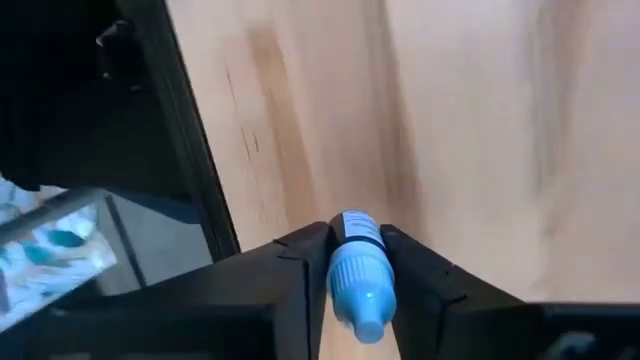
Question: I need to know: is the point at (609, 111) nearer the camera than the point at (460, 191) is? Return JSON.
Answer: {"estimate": true}

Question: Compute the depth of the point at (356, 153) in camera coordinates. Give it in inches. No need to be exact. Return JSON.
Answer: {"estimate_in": 5}

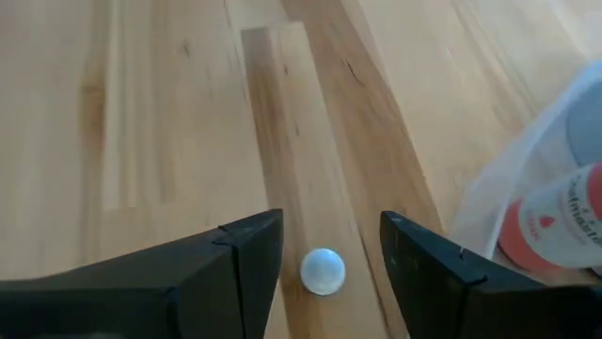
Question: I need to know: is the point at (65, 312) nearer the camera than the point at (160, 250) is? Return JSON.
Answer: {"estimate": true}

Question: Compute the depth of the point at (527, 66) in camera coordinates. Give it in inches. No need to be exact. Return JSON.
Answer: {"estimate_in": 8}

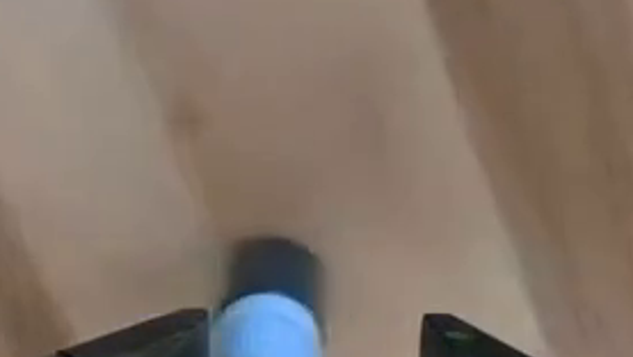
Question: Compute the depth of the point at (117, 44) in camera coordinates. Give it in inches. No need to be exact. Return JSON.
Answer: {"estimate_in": 5}

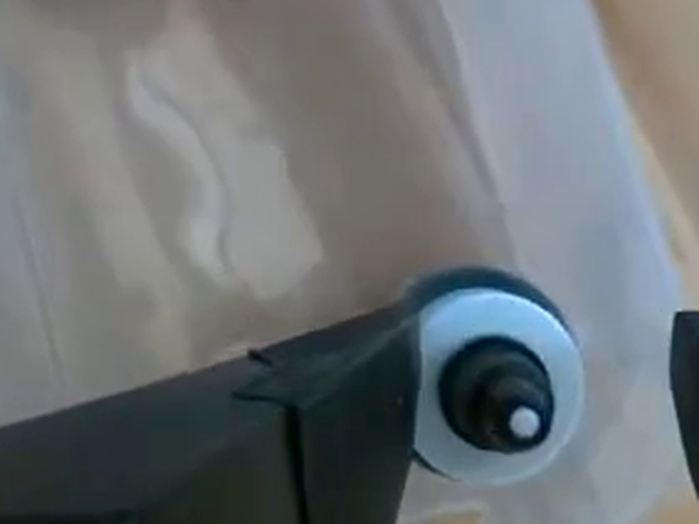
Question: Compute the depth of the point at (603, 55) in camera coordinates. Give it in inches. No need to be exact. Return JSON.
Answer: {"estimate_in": 8}

